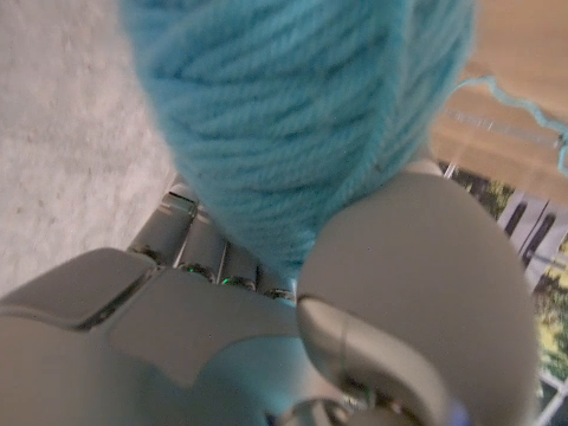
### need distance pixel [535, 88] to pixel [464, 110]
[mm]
93 millimeters

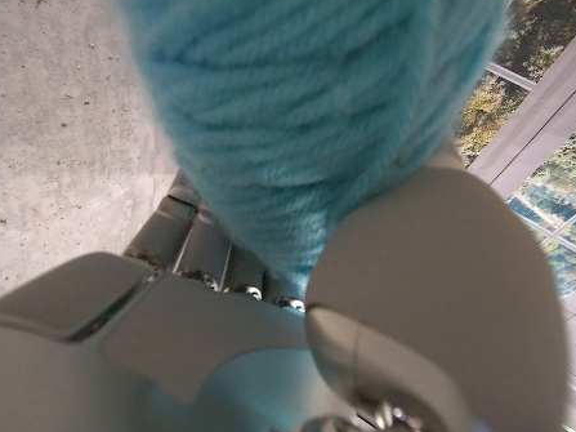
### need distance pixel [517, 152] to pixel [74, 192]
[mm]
921 millimeters

